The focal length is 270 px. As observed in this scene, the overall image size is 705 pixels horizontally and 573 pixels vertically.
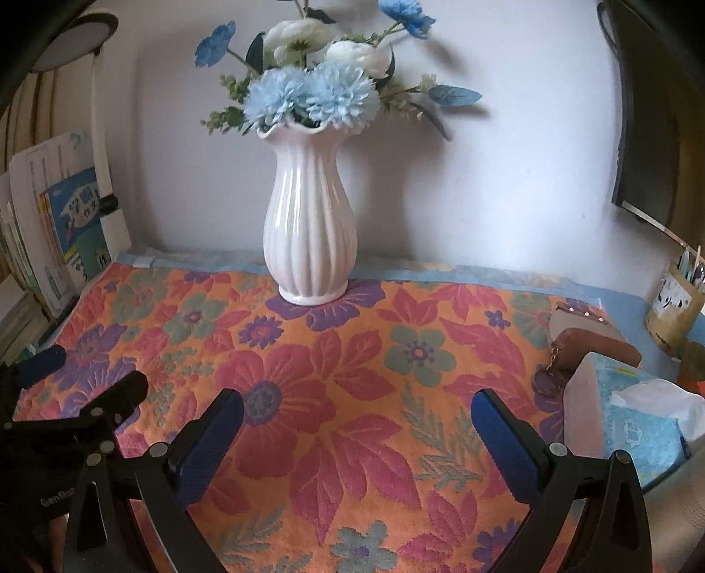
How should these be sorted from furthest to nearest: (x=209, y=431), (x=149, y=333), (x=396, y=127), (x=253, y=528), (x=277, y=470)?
(x=396, y=127)
(x=149, y=333)
(x=277, y=470)
(x=253, y=528)
(x=209, y=431)

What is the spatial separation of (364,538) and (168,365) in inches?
7.95

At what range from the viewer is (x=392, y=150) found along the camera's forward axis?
280mm

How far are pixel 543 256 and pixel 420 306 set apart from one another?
242 millimetres

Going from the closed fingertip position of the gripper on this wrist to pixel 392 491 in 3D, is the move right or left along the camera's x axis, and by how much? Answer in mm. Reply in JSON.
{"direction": "right", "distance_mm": 20}

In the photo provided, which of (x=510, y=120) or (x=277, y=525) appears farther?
(x=510, y=120)

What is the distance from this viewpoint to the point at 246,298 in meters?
0.273

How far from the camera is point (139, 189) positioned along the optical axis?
31.9cm

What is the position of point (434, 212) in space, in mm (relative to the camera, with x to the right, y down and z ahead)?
(101, -129, 322)

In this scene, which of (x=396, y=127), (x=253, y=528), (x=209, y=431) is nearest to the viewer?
(x=209, y=431)

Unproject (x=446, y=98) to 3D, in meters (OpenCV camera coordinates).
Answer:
(0.099, -0.234, 0.216)

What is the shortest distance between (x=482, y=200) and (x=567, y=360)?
0.224m

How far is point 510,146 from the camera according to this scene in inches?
9.89

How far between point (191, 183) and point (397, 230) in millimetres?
314

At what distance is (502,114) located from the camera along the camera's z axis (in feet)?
0.748

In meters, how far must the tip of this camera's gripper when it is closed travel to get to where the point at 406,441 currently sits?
0.060

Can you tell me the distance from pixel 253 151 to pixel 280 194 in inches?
5.95

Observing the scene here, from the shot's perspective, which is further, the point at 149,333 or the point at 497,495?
the point at 149,333

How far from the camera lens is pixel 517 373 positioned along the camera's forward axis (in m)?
0.194

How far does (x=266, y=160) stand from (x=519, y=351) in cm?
36.2

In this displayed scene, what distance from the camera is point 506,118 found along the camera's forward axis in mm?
230

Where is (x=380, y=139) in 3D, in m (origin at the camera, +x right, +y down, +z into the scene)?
(0.029, -0.206, 0.273)

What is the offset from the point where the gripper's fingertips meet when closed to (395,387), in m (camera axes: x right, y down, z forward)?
(0.028, 0.018, 0.060)

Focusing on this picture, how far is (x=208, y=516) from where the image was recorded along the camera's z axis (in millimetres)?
105

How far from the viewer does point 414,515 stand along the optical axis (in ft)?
0.380

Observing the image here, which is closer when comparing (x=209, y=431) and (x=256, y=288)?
(x=209, y=431)

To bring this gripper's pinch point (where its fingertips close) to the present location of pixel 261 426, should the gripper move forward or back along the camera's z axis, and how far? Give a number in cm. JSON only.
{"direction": "forward", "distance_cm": 3.1}
